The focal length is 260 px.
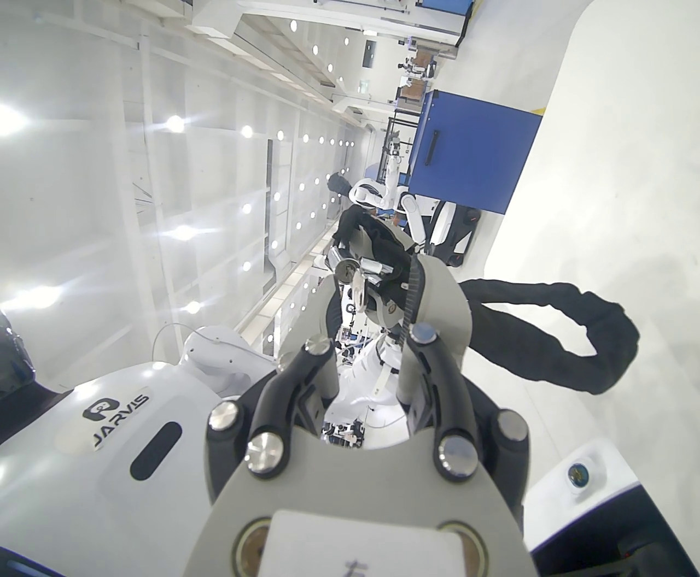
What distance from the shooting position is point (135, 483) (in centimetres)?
24.9

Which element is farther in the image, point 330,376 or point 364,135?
point 364,135

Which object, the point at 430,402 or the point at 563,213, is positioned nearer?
the point at 430,402

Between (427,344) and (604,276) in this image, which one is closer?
(427,344)

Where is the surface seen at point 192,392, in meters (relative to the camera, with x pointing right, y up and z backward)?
(-0.231, -0.171, -0.372)

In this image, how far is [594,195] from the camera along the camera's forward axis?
373mm

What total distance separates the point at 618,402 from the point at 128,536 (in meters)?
0.502

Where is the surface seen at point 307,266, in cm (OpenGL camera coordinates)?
(-103.9, 21.4, -630.9)

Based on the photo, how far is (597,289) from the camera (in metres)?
0.329

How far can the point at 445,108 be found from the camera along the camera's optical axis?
3.069 ft

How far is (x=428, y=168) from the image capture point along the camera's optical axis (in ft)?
3.445

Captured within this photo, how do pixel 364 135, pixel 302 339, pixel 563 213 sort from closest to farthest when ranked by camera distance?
pixel 302 339 → pixel 563 213 → pixel 364 135

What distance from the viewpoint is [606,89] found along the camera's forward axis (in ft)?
1.255

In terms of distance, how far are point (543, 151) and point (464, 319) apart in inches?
24.81

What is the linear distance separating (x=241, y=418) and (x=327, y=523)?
0.111ft

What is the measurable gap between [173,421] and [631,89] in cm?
76.1

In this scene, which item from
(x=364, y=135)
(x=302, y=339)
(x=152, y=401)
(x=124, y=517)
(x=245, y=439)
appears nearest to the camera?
(x=245, y=439)

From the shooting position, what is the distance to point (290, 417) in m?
0.067

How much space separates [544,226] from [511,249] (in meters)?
0.095

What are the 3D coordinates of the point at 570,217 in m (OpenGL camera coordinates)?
(0.353, 0.093, -0.416)

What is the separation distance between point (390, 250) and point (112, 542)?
365 mm

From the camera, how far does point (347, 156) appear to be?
6393mm

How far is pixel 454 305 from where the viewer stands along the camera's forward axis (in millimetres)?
97
